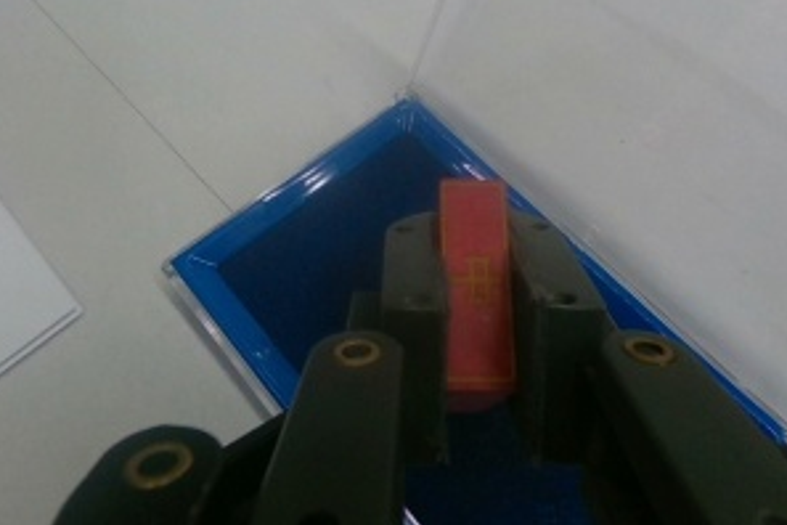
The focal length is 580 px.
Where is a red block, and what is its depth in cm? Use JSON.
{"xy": [472, 200], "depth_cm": 9.7}
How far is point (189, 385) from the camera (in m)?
0.148
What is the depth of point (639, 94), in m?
0.197
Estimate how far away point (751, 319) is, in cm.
16.0
